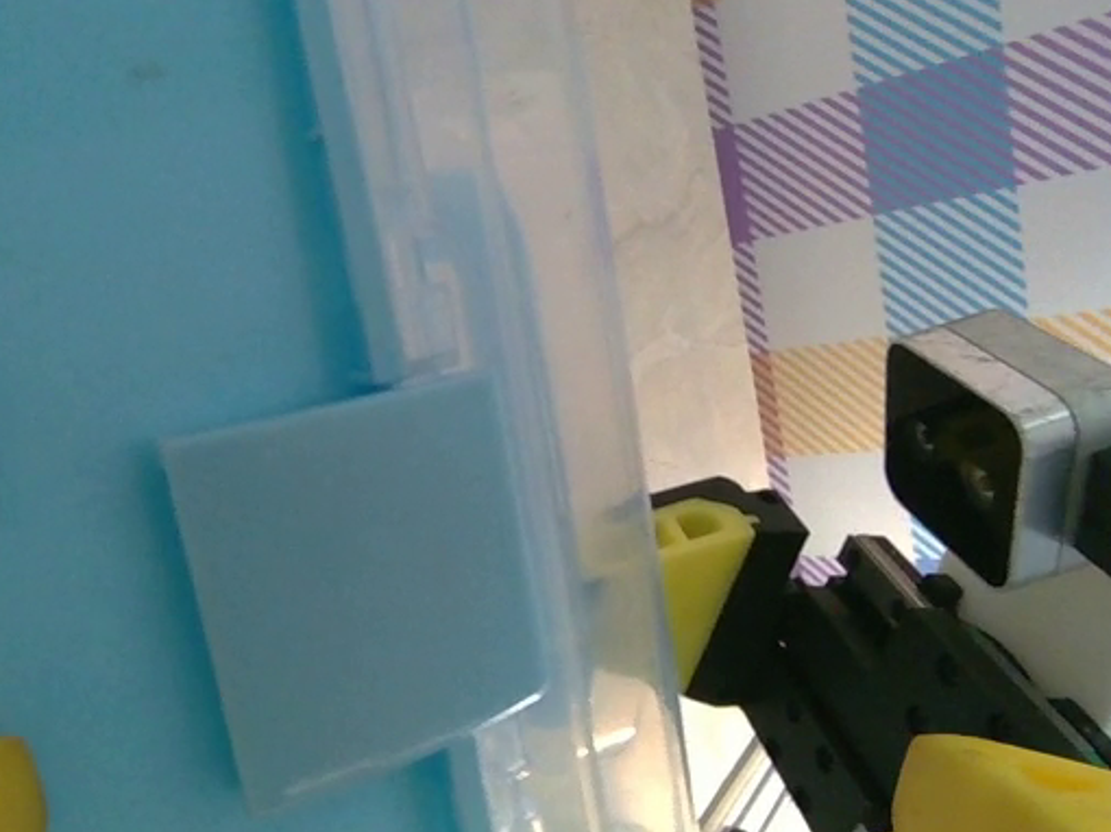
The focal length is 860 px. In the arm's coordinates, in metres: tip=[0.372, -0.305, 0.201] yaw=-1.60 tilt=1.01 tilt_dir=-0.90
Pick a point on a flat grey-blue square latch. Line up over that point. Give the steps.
Flat grey-blue square latch: at (353, 578)
Going straight down, the gripper lands at: (318, 753)
Offset right in the picture: about 0.002 m
Offset up in the picture: about 0.022 m
Picture right, in the arm's axes = (cos(yaw), sin(yaw)) = (cos(-1.60), sin(-1.60)) = (-0.029, -1.000)
Picture up, in the arm's axes = (-sin(yaw), cos(yaw)) = (1.000, -0.029)
Move = offset right * picture right + offset up * picture up = 0.002 * (-0.029, -1.000) + 0.022 * (1.000, -0.029) = (0.022, -0.003) m
New position = tip + move = (0.372, -0.305) + (0.022, -0.003) = (0.394, -0.308) m
Distance to move = sqrt(0.022^2 + (-0.003)^2) = 0.022 m
Lined up before the move (within 0.02 m)? 0.022 >= 0.02, so no
